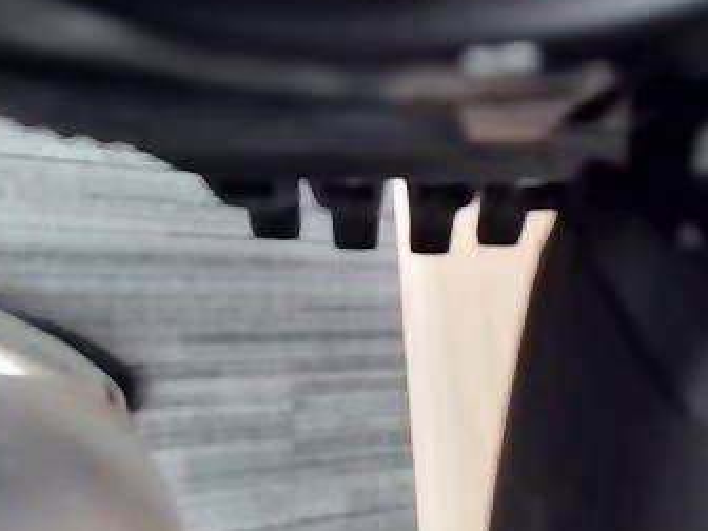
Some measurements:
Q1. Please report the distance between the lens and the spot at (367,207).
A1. about 13.3cm

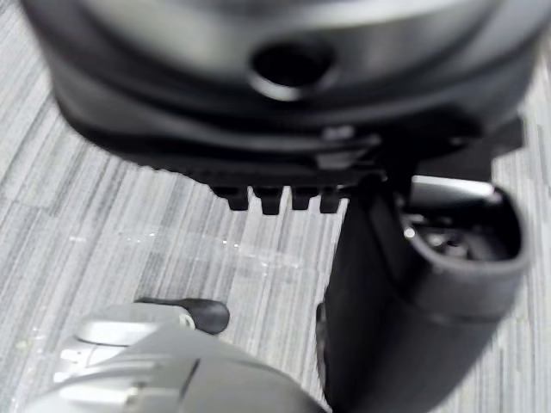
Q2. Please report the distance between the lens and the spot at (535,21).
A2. about 4.6cm

